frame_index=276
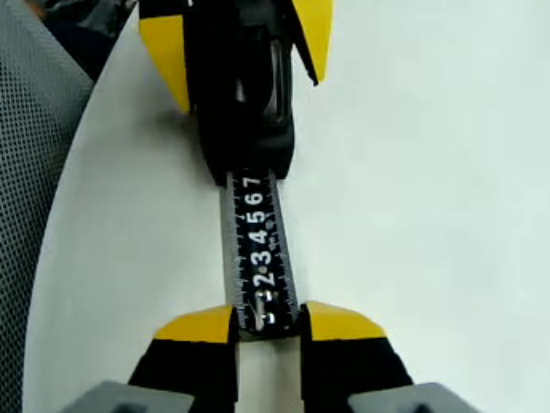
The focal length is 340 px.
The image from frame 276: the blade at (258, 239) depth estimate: 14.3 cm
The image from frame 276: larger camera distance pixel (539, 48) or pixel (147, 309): pixel (539, 48)
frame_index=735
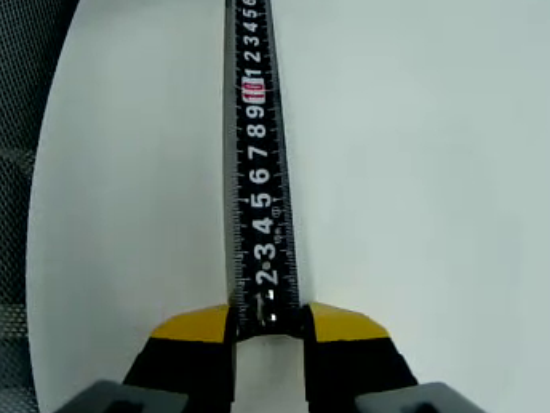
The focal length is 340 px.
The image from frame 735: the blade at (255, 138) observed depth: 13.9 cm
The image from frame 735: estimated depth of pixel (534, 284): 13.3 cm
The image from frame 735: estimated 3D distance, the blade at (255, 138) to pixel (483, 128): 11.9 cm
